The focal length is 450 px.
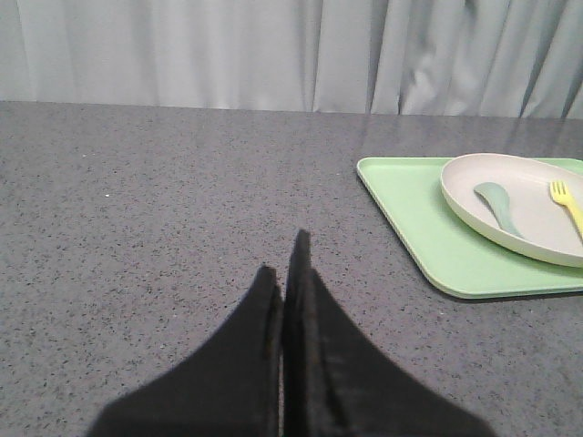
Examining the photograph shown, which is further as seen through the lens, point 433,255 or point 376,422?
point 433,255

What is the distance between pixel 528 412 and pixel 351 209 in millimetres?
264

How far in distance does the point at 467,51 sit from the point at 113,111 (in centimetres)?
60.7

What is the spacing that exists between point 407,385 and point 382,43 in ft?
2.480

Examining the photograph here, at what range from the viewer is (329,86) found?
77.2cm

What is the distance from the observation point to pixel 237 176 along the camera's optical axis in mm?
560

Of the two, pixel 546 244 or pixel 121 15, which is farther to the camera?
pixel 121 15

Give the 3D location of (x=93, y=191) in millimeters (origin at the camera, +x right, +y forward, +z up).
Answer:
(-219, 496, 7)

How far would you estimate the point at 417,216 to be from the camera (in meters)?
0.514

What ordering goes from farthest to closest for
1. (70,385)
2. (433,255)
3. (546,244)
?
(546,244), (433,255), (70,385)

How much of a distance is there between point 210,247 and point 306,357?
0.360 metres

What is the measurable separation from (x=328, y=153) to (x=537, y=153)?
0.353m

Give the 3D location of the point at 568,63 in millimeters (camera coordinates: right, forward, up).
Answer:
(508, 828, 248)

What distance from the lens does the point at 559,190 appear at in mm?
588

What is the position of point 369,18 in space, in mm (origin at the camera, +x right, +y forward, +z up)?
(124, 724, 290)

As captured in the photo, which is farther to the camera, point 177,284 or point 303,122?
point 303,122

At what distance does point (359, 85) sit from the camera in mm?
781

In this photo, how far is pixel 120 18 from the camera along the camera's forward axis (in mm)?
660

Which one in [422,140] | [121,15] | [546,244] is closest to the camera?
[546,244]

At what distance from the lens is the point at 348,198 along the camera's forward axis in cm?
53.8

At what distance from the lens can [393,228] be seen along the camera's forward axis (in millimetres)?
483

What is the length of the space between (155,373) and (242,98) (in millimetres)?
536

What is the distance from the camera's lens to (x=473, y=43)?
785mm
